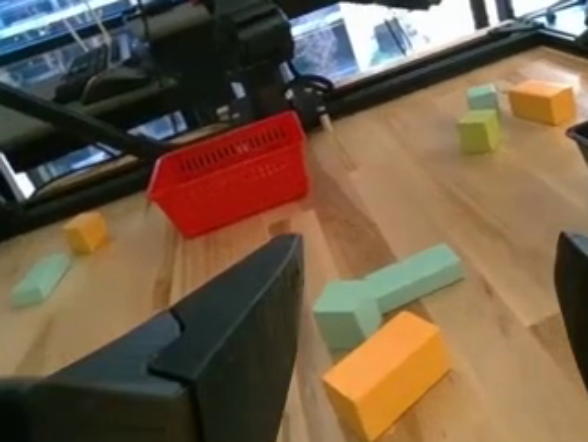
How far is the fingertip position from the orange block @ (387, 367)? 8.3 inches
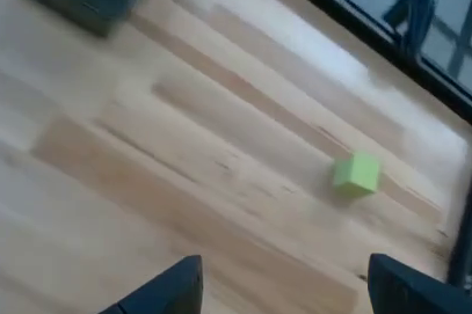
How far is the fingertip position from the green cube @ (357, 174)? 9.4 inches
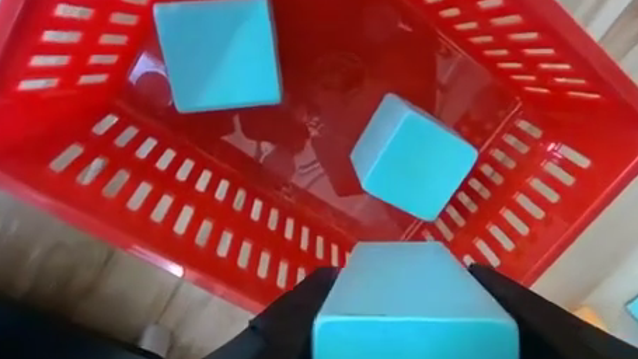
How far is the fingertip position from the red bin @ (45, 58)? 4.1 inches
